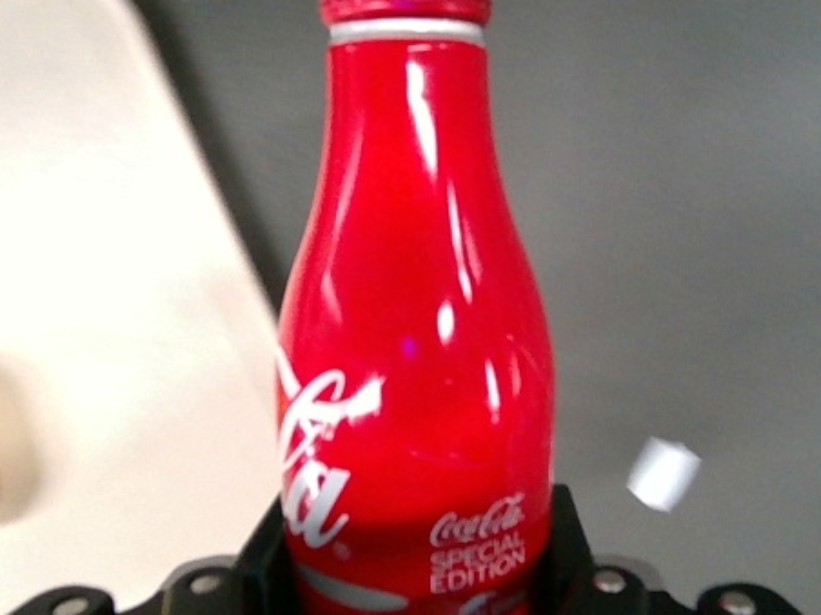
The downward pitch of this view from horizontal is 72 deg.
